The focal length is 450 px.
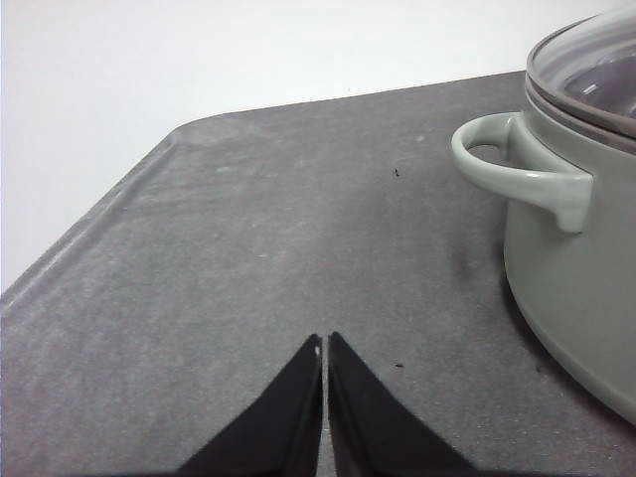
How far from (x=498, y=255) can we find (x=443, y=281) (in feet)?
0.16

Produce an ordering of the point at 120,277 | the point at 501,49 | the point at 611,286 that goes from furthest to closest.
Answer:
the point at 501,49 → the point at 120,277 → the point at 611,286

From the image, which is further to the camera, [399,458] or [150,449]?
[150,449]

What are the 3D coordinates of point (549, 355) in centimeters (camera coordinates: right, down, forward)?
(12.1, 6.5, 25.3)

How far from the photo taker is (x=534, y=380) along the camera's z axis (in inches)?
9.50

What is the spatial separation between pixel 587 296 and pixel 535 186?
52 mm

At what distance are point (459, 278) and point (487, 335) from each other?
5.5 centimetres

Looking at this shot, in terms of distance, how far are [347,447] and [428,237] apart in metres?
0.29

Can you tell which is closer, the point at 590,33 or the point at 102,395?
the point at 590,33

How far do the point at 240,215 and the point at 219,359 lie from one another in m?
0.19

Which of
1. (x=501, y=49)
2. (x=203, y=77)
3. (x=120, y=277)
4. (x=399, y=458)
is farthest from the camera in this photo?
(x=203, y=77)

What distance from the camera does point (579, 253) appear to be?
0.589 feet

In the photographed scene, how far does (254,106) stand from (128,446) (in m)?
0.60

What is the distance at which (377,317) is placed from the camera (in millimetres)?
301

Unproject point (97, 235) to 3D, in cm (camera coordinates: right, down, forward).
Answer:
(-24.3, -0.3, 47.3)

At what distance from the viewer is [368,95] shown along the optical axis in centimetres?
72.5

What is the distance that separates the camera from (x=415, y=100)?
662 mm

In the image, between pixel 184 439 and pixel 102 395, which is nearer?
pixel 184 439

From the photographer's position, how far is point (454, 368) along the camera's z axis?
0.26m

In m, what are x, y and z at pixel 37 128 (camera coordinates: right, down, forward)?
(-0.496, -0.185, 0.766)

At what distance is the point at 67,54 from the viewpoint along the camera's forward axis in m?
0.73

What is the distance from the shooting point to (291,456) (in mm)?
73

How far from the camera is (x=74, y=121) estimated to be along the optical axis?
76.6cm
